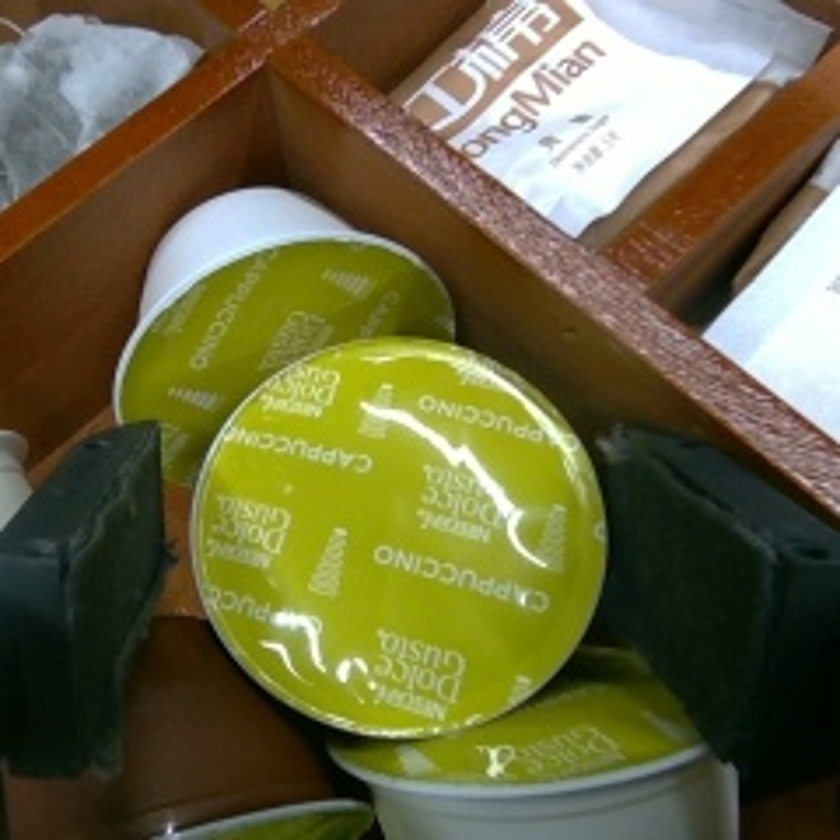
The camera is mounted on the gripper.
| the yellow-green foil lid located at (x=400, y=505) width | 4.6 centimeters. |
